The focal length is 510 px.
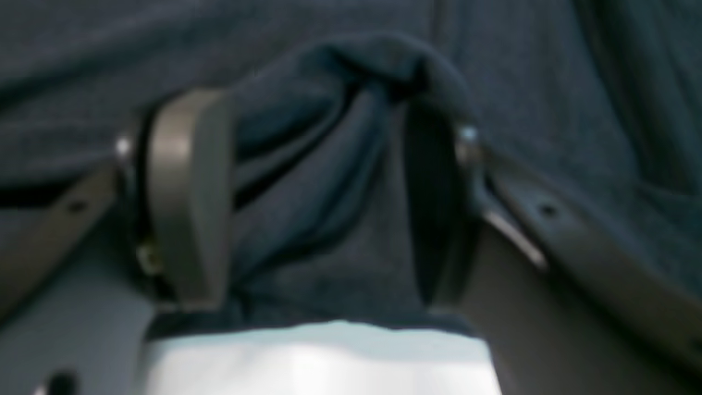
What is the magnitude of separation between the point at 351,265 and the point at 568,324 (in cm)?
9.4

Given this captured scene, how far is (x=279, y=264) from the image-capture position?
6.14 inches

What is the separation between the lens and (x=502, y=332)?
0.087 metres

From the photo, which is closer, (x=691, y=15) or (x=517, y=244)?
(x=517, y=244)

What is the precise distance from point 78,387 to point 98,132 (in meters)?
0.109

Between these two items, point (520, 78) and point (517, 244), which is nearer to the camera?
point (517, 244)

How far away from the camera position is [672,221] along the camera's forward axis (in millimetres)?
193

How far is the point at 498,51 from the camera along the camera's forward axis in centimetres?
20.4

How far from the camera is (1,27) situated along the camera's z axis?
166 mm

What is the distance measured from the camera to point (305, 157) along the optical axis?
15.9cm

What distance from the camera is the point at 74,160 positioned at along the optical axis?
15.5 cm

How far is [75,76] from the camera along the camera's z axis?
16.8 cm

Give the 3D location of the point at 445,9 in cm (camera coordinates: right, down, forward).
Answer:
(3.7, -7.5, 20.1)

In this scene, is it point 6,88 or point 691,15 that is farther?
point 691,15

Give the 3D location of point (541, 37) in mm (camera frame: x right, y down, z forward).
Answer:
(78, -66, 211)

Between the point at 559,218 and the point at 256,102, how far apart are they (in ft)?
0.334

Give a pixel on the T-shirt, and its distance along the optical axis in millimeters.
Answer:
[324,146], 160 millimeters

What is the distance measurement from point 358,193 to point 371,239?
0.049 feet
